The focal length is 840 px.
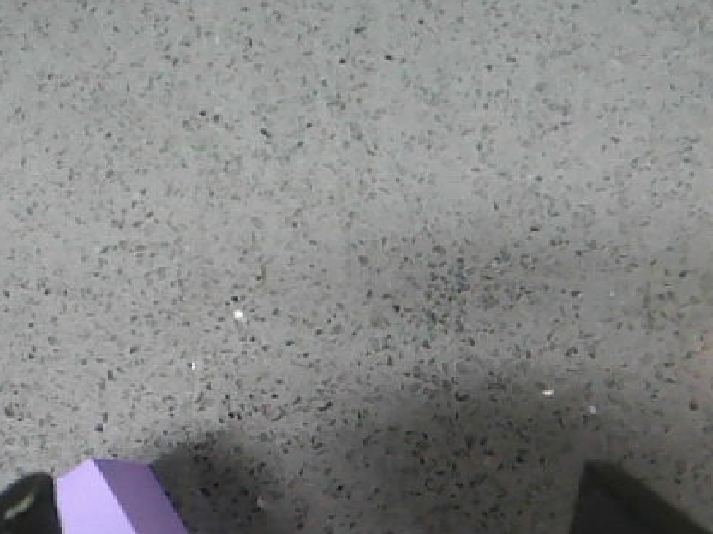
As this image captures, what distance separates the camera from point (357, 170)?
0.28 m

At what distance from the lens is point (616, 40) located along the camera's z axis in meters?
0.30

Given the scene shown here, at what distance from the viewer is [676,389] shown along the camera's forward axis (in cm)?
26.4

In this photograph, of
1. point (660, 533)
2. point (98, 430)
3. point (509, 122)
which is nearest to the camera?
point (660, 533)

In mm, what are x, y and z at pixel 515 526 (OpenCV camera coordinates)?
(47, 77, 252)

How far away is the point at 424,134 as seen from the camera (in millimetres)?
284

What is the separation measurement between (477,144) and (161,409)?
13.4cm

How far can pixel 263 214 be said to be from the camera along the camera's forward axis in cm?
27.6

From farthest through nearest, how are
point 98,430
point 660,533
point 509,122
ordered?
point 509,122, point 98,430, point 660,533

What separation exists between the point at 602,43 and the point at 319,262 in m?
0.12

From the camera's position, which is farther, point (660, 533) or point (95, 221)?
point (95, 221)

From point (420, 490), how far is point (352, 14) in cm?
16.1

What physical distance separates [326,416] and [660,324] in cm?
10.9

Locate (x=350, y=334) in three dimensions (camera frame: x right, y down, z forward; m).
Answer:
(-0.002, 0.021, 0.266)

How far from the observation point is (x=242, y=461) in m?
0.26

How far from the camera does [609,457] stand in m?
0.26

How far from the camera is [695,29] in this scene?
0.976ft

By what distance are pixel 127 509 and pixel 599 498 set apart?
5.03 inches

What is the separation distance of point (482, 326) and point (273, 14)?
0.423ft

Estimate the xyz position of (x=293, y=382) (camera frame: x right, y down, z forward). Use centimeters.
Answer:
(-2.0, 3.6, 26.1)

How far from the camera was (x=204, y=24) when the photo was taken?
0.29 meters

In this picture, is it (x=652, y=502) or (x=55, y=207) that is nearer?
(x=652, y=502)

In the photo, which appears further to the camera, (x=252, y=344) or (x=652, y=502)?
(x=252, y=344)
